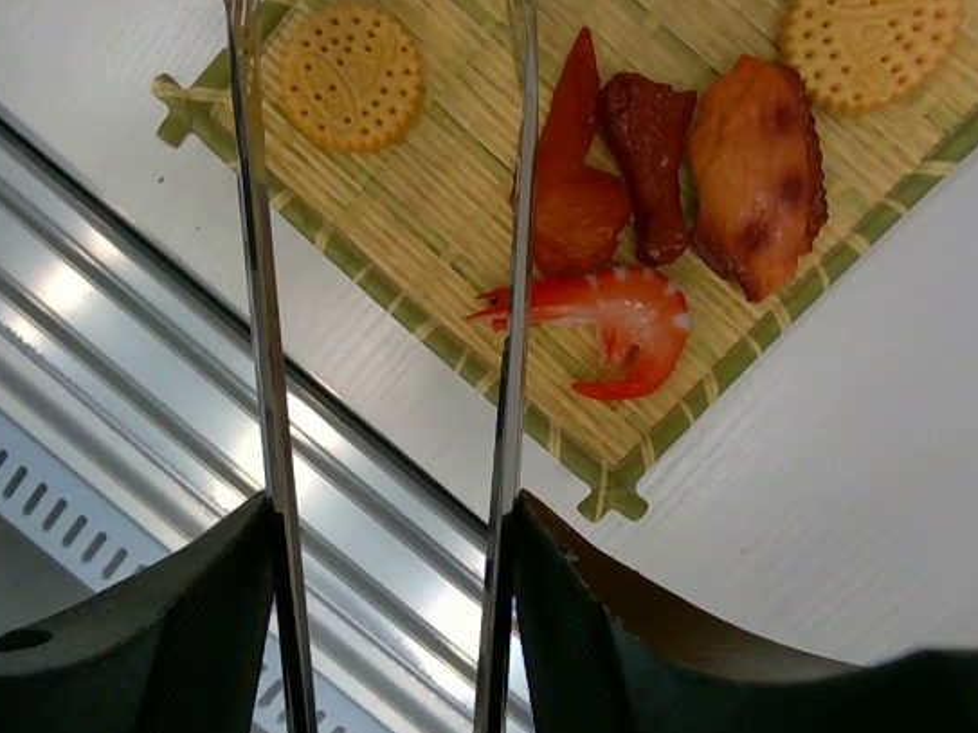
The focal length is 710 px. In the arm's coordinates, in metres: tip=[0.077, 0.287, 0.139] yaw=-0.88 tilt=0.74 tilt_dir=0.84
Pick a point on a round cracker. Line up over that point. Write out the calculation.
Round cracker: at (350, 71)
Going straight down, the gripper lands at: (438, 411)
Error right in the image ≈ -0.029 m
Error up in the image ≈ 0.119 m
Image right, in the arm's axes = (cos(yaw), sin(yaw)) = (cos(-0.88), sin(-0.88)) = (0.637, -0.771)
Image up, in the arm's axes = (-sin(yaw), cos(yaw)) = (0.771, 0.637)
Move = error right × image right + error up × image up = -0.029 × (0.637, -0.771) + 0.119 × (0.771, 0.637) = (0.073, 0.098) m
New position = tip + move = (0.077, 0.287) + (0.073, 0.098) = (0.150, 0.385) m
Length of the move = √(0.073² + 0.098²) = 0.122 m
Already lined up (within 0.02 m)? 0.122 ≥ 0.02, so no
